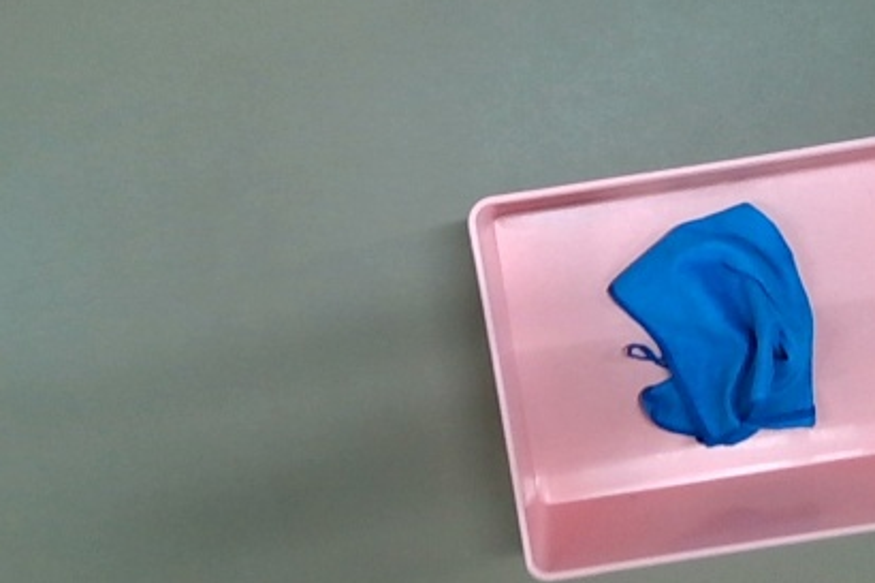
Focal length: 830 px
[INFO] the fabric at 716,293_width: 129 mm
